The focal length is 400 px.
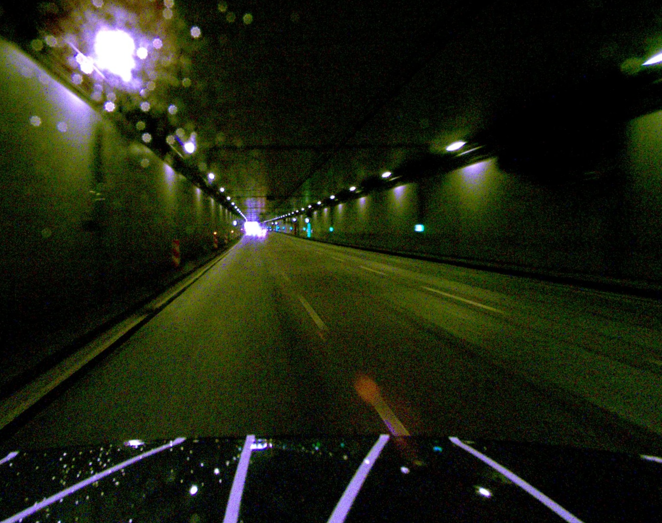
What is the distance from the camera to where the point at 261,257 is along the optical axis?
23654mm

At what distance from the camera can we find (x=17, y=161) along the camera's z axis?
4.79m

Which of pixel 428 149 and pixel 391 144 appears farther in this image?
pixel 428 149

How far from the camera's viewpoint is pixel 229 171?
22.3 metres

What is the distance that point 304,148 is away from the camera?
16.7 m

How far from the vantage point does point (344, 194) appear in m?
40.6

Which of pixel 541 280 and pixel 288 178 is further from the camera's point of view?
pixel 288 178

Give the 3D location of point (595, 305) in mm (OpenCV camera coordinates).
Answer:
(5213, 848, 9412)

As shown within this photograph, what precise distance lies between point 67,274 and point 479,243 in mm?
15315

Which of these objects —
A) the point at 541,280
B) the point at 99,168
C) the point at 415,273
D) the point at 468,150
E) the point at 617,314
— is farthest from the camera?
the point at 468,150

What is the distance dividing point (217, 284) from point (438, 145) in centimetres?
1067

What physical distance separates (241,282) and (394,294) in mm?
4963

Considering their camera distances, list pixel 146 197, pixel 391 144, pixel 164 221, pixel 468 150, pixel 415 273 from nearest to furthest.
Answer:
1. pixel 146 197
2. pixel 164 221
3. pixel 415 273
4. pixel 391 144
5. pixel 468 150

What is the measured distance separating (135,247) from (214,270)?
650 centimetres

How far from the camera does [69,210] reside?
21.2 ft

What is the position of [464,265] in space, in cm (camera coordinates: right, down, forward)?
(484, 11, 1647)

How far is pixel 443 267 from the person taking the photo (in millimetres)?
17198

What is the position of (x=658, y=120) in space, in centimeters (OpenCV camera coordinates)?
(713, -321, 1038)

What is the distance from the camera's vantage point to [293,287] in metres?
11.9

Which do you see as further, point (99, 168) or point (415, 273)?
point (415, 273)

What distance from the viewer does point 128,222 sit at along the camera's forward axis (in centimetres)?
978

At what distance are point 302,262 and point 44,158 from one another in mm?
14677

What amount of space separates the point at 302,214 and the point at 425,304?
68.2 metres
